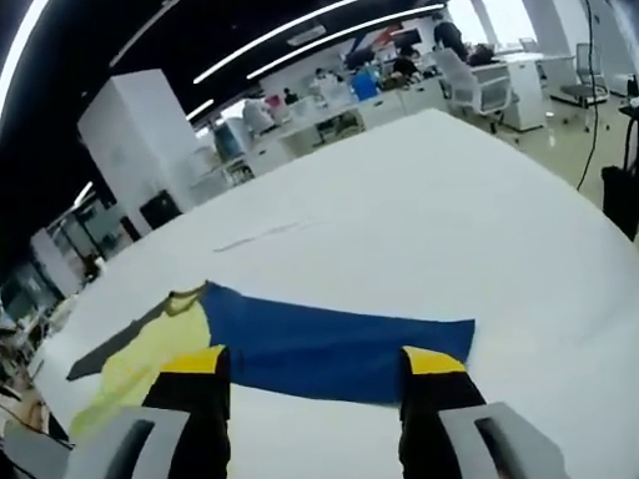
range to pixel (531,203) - 28 centimetres
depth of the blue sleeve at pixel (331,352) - 25 centimetres
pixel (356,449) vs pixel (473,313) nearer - pixel (356,449)
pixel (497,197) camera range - 32 centimetres
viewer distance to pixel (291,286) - 38 centimetres
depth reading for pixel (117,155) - 246 centimetres
